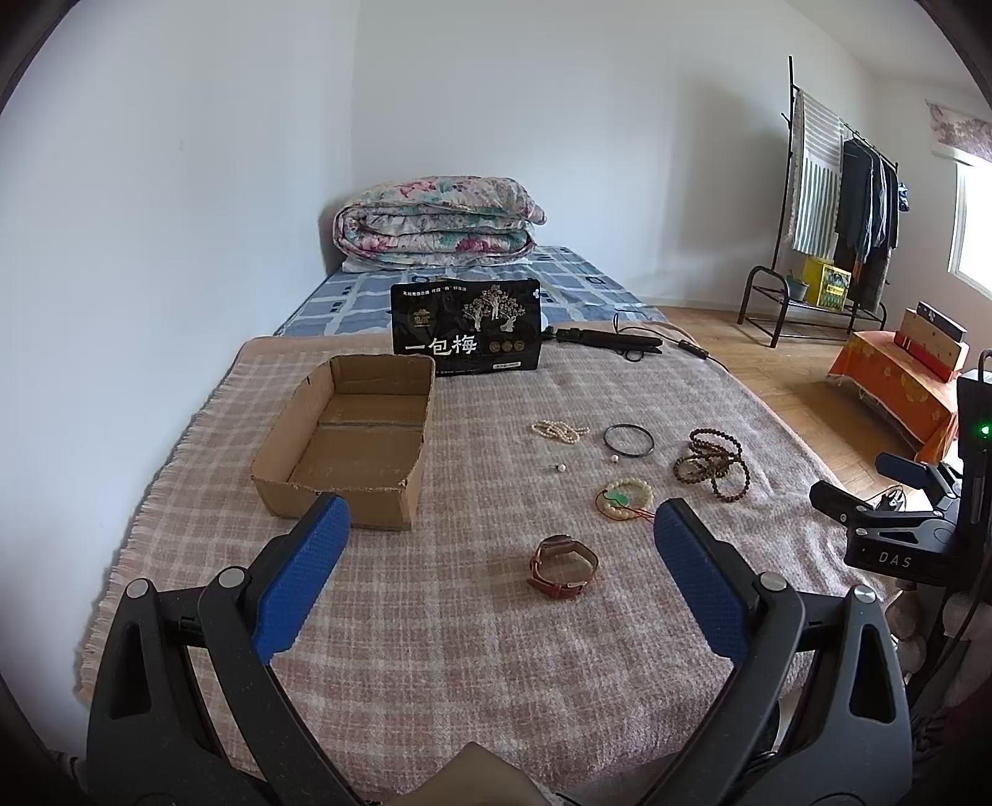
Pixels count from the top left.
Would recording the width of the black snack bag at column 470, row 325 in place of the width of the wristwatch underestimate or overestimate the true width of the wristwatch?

overestimate

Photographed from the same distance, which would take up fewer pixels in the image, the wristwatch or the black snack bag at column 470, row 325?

the wristwatch

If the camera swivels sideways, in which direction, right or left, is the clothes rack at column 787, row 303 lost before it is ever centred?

left

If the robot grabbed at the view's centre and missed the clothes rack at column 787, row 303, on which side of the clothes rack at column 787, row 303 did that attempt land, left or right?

left

